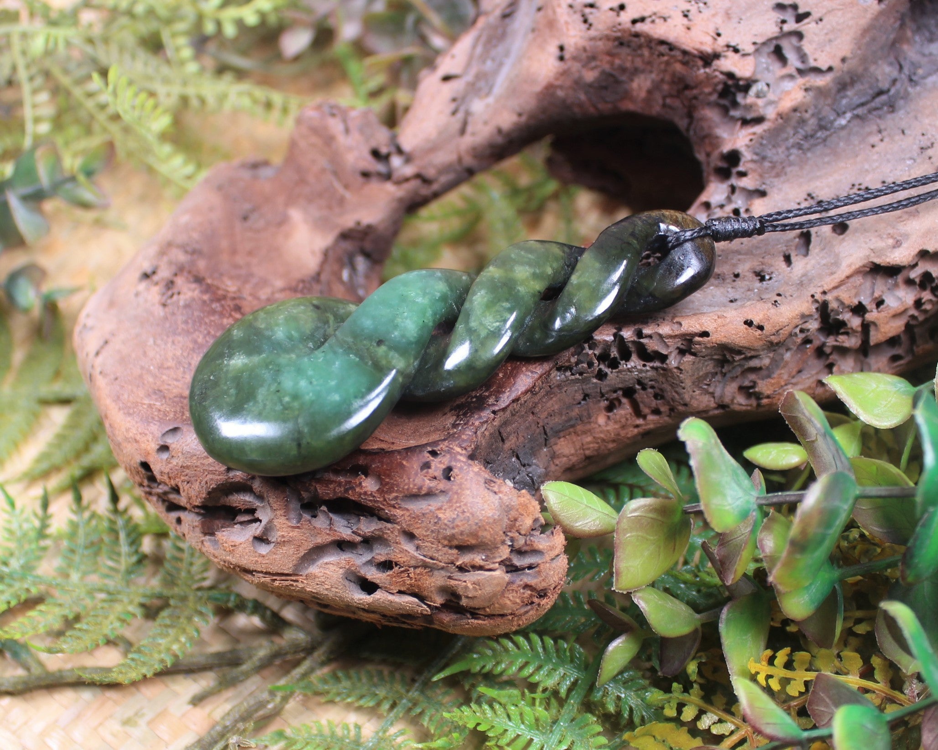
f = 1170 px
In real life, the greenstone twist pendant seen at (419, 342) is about 8 cm long.
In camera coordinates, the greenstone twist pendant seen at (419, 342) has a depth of 17 cm.
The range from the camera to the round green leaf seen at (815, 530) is 15 cm.
